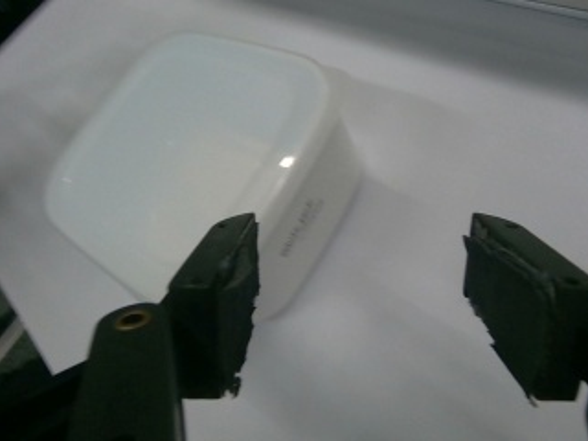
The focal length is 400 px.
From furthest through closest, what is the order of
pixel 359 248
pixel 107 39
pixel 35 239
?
pixel 107 39, pixel 35 239, pixel 359 248

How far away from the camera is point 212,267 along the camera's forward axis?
0.079 metres

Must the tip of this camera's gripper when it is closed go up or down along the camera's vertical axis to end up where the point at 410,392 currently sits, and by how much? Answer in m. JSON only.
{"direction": "down", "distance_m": 0.062}

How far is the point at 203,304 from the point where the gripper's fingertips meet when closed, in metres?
0.052

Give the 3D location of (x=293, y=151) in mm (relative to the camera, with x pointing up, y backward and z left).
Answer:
(25, -145, 0)

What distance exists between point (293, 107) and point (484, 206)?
9.5 centimetres

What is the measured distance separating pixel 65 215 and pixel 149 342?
13.9 cm

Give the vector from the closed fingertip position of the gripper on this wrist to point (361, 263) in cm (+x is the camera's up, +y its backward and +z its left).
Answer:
(-1.4, -7.4, -1.3)

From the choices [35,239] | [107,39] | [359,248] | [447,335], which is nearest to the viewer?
[447,335]

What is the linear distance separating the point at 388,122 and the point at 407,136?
0.58 inches

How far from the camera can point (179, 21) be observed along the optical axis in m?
0.328

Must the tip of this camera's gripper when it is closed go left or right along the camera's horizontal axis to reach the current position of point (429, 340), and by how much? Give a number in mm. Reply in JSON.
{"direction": "right", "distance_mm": 37}

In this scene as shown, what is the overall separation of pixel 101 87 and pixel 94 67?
0.107 feet

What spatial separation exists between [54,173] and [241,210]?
0.109 meters

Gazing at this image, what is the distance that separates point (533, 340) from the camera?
0.070 metres

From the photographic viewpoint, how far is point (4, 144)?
356 millimetres

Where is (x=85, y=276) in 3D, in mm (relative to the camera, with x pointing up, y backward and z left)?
(-34, -255, 127)

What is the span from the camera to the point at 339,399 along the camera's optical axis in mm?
166

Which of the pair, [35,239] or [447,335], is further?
[35,239]

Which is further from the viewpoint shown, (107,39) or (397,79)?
(107,39)

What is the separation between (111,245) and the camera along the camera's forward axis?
16.4 centimetres

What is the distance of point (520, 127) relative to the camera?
0.178m

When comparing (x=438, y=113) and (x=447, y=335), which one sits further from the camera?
(x=438, y=113)

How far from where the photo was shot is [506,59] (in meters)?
0.195

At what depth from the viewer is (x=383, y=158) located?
0.664 ft

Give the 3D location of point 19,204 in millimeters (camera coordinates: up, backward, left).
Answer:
(12, -312, 202)

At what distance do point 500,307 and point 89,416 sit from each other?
0.253 feet
